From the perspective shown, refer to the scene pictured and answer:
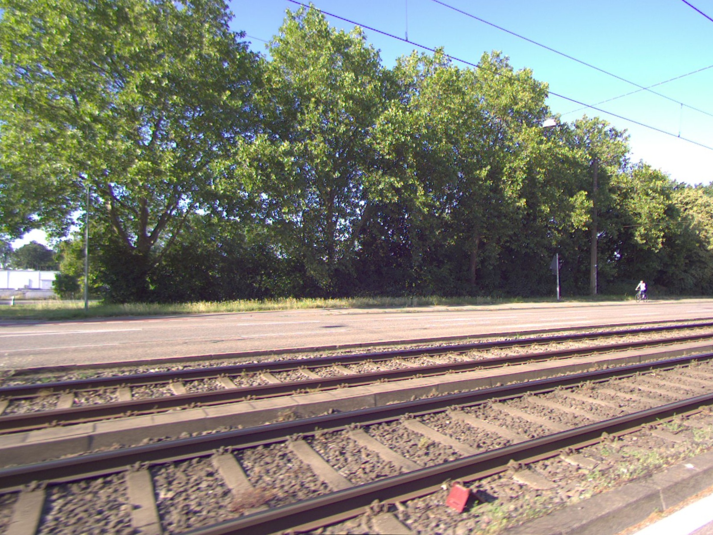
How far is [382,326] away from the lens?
42.5 feet

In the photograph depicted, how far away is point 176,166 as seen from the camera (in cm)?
1920

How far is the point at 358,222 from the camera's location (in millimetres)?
29985

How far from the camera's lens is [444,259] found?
34719mm

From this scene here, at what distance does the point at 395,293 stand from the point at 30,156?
72.5 feet

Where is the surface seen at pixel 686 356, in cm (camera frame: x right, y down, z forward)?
(620, 161, 814)

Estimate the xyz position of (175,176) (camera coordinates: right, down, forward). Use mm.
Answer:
(-7598, -3675, 18588)

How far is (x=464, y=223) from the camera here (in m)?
39.8

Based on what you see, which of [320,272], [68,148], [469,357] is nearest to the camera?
[469,357]

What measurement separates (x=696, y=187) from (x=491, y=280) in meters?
32.2

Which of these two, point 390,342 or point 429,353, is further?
point 390,342

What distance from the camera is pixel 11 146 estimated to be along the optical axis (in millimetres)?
18412

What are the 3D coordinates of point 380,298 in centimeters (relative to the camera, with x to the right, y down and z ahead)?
(141, 175, 2607)

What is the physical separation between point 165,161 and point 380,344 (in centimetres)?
1343

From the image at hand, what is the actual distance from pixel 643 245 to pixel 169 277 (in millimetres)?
40825

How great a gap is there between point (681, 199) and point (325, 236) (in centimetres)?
4560

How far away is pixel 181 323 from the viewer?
14.2 meters

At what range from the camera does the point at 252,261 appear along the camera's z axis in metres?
27.8

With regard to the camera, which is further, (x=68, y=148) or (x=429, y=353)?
(x=68, y=148)

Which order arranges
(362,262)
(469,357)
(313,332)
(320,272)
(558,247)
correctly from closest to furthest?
(469,357) < (313,332) < (320,272) < (362,262) < (558,247)

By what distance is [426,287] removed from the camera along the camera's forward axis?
32.1 m

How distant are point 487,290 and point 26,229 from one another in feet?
103

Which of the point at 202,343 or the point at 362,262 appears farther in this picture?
the point at 362,262
